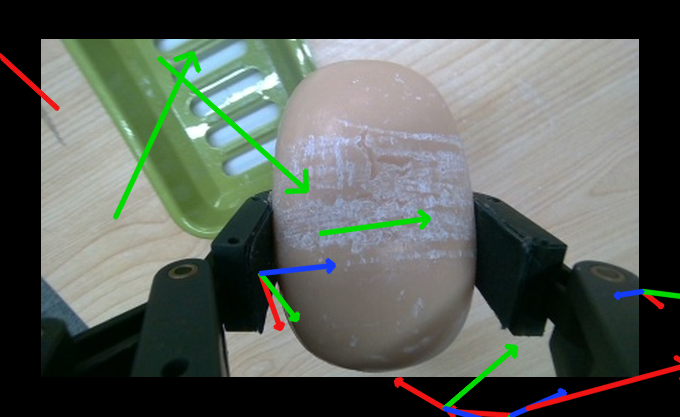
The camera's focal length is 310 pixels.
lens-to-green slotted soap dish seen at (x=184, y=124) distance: 0.163 meters
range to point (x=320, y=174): 0.076 meters
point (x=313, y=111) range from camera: 0.081 meters
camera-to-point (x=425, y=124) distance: 0.082 meters
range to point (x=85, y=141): 0.174 meters
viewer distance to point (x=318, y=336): 0.079 meters
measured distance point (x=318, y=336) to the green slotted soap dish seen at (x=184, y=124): 0.139 meters
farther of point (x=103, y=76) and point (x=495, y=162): point (x=495, y=162)
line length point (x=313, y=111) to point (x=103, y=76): 0.115 meters
